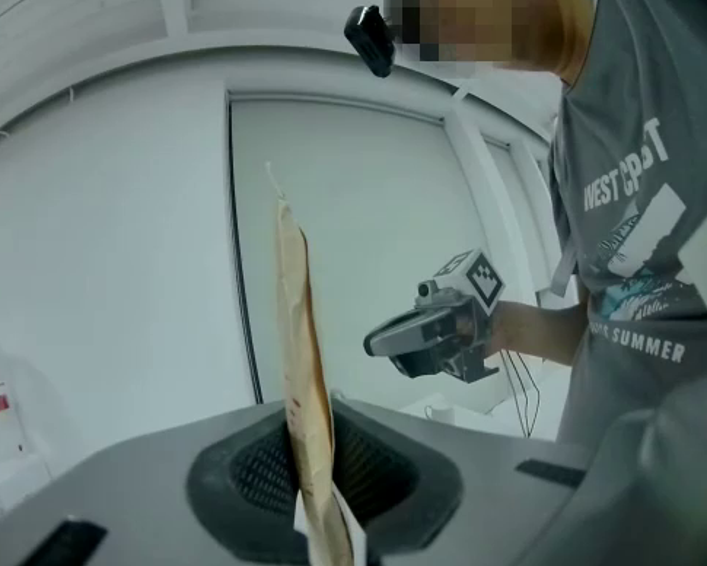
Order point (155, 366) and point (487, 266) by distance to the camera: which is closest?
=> Point (487, 266).
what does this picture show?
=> a gripper holding a thin tan packet upright, with a person in a grey printed t-shirt standing to the right holding a handheld device.
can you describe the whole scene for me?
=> it's a pale, mostly white room seen through a wide-angle gripper camera, with a thin tan packet held between dark textured fingers. on the right, someone in a grey printed shirt with a pixelated face holds a grey device with a black-and-white marker cube on it. behind them there's a large pale panel set in a white wall.
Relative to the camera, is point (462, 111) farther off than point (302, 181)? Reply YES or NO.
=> YES.
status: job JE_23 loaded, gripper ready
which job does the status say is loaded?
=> job JE_23
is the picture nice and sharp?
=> not really, it's a bit soft and hazy with wide-angle distortion.
